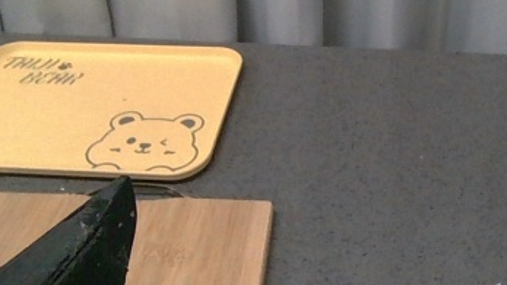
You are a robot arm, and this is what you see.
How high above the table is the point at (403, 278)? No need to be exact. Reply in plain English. It's 0 cm up.
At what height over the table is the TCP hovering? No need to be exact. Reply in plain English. The tips are 28 cm up.
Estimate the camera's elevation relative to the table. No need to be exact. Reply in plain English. It's 35 cm up.
